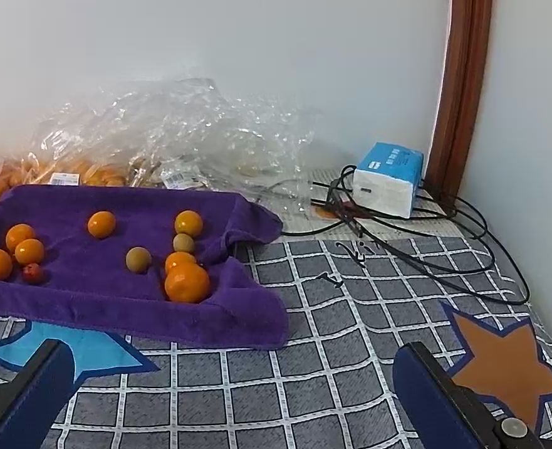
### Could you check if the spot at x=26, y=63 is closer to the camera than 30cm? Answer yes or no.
no

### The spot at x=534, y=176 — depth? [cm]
46.0cm

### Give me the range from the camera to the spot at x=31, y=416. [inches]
2.8in

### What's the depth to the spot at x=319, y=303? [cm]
37.4cm

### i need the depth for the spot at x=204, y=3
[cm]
50.8cm

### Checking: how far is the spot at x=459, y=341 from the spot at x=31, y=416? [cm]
37.0cm

